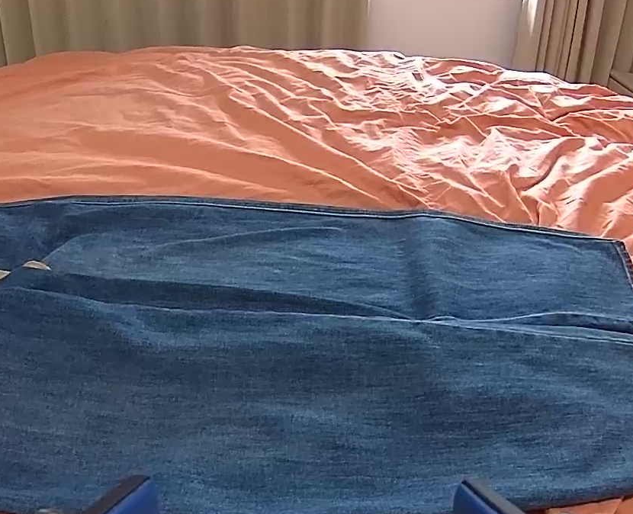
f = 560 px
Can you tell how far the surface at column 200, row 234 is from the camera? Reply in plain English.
Seen from the camera, the surface at column 200, row 234 lies at a depth of 63.3 cm.
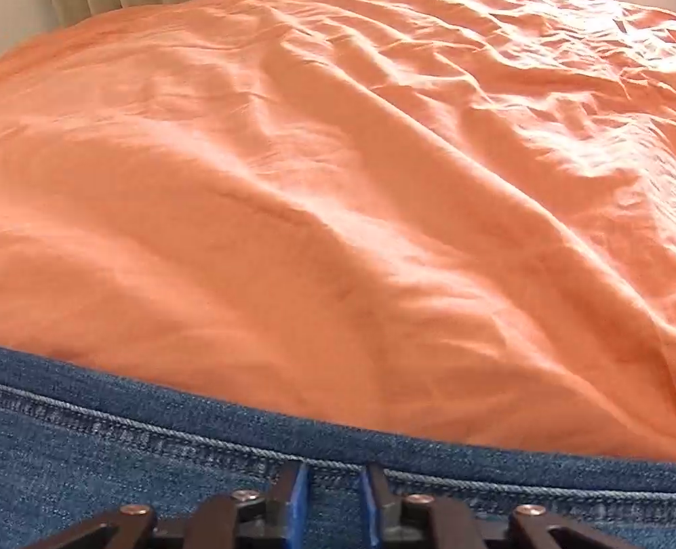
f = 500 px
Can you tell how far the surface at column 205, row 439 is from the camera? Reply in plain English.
Seen from the camera, the surface at column 205, row 439 lies at a depth of 13.3 cm.
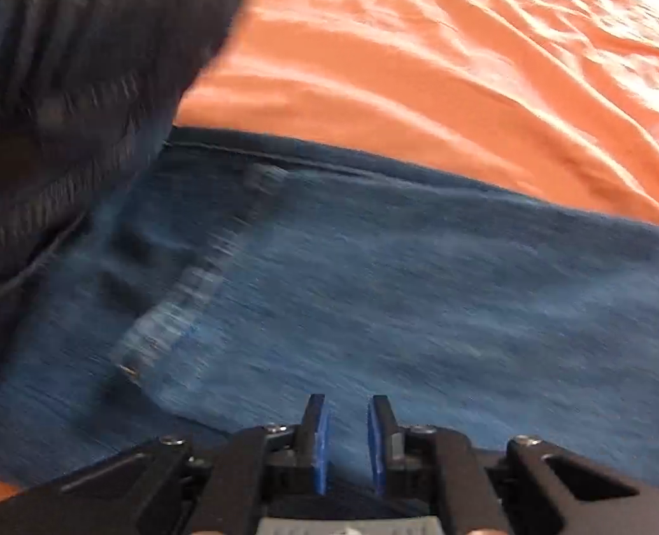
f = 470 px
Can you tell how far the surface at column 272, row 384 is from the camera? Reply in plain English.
Seen from the camera, the surface at column 272, row 384 lies at a depth of 21.6 cm.
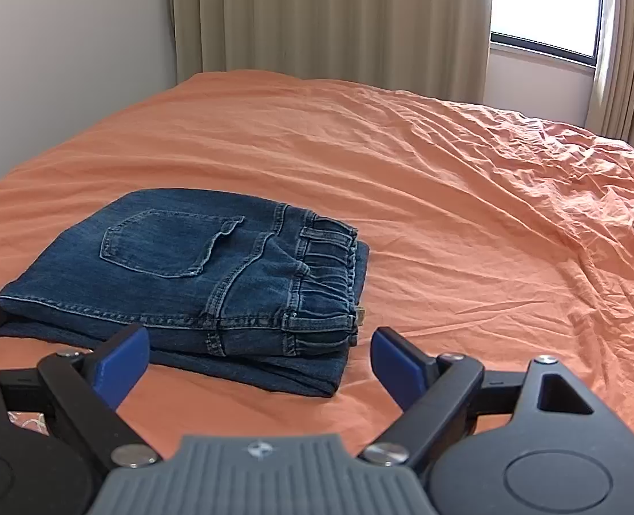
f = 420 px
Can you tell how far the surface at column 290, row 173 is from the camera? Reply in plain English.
Seen from the camera, the surface at column 290, row 173 lies at a depth of 64.1 cm.
